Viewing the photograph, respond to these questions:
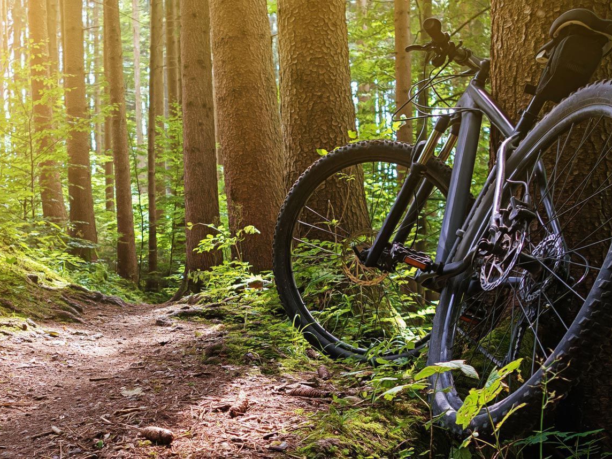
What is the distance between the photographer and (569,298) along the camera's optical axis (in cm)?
217

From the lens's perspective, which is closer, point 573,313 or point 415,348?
point 573,313

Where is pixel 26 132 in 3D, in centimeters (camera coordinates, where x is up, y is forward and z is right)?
(208, 1083, -597)

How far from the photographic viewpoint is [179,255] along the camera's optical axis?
13888 millimetres

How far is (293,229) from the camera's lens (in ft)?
11.9

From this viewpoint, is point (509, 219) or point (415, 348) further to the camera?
point (415, 348)

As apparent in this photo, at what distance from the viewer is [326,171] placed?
3.49 m

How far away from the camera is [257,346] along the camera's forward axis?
11.4 feet

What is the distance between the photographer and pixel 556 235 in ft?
6.90

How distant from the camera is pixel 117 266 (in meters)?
12.3

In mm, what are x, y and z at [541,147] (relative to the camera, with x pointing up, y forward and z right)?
(315, 2249, 891)

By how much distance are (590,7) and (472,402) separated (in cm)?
181

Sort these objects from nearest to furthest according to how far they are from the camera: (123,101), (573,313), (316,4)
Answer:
(573,313)
(316,4)
(123,101)

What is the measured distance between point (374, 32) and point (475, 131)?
865cm

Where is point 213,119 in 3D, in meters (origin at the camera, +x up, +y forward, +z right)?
(1.88, 9.06, -1.59)

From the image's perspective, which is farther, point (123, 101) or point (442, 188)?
point (123, 101)

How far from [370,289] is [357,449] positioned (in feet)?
6.18

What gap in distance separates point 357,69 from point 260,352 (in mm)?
8530

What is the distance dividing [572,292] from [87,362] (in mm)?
3074

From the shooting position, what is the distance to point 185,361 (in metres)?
3.37

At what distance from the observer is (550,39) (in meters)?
2.49

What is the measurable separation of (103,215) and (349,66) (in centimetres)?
1412

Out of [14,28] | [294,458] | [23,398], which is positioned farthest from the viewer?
[14,28]
